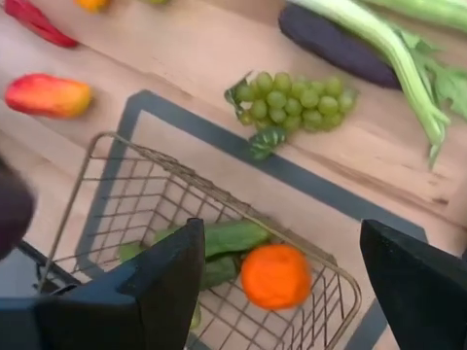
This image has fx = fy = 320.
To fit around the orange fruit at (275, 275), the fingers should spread 73 millimeters.
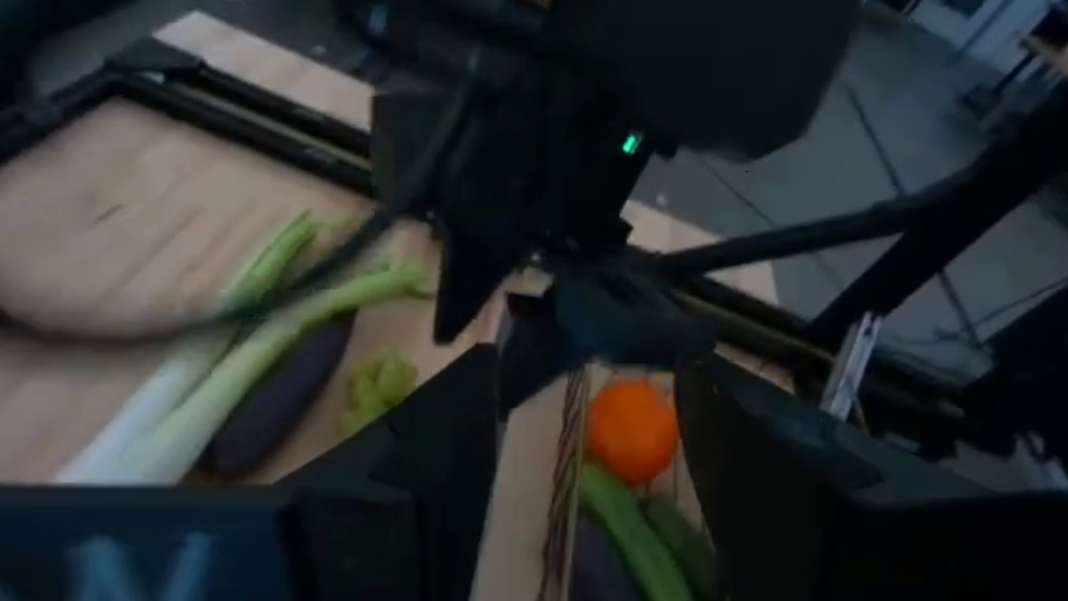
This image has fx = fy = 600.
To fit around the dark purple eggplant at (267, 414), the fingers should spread 36 millimeters.
